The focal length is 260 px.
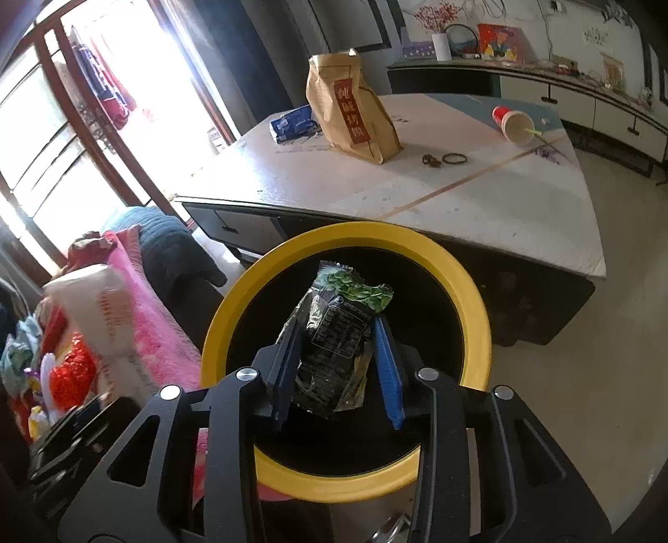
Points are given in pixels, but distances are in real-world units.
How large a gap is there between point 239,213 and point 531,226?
2.262 feet

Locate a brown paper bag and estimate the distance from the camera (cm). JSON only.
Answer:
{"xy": [355, 113], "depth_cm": 43.9}

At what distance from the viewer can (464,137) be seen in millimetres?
489

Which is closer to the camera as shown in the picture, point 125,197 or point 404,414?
point 404,414

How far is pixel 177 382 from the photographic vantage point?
190 millimetres

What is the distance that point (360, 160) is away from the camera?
0.547m

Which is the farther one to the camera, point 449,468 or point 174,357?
point 174,357

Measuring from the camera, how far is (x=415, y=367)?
0.083m

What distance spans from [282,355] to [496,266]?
0.344 m

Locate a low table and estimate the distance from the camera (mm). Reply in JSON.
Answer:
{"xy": [418, 184], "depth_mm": 432}

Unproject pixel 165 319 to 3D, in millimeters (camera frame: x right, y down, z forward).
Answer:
(-271, 86, 343)

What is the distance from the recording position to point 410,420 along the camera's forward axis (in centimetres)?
6.4

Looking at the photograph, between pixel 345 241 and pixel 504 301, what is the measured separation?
301 millimetres

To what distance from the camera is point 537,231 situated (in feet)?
0.951

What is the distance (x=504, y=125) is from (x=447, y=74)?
1.139 m

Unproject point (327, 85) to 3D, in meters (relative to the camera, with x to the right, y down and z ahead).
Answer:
(-0.012, -0.353, 0.415)

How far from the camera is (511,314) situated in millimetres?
380

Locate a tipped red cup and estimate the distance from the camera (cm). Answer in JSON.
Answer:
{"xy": [514, 121], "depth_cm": 38.5}

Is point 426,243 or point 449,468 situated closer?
point 449,468

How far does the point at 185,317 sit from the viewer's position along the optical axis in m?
0.671

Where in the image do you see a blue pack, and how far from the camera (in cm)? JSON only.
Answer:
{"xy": [292, 121], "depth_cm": 78.5}
